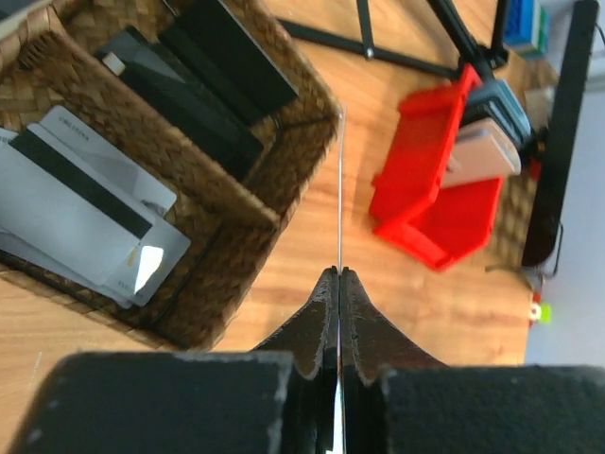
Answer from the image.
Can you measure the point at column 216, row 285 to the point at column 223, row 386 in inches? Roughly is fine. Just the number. 9
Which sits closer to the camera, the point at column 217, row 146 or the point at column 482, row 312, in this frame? point at column 217, row 146
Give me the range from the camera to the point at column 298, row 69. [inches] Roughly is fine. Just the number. 11
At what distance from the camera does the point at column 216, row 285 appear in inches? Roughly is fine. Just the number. 10
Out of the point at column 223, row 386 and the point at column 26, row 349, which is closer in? point at column 223, row 386
